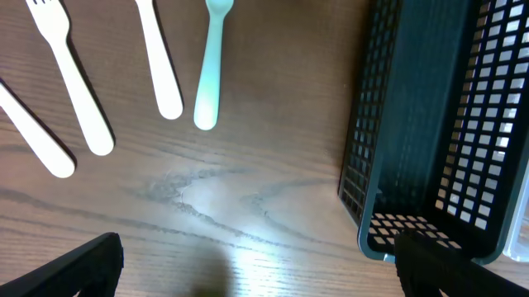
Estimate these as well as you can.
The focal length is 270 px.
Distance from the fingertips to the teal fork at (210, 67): 0.20 m.
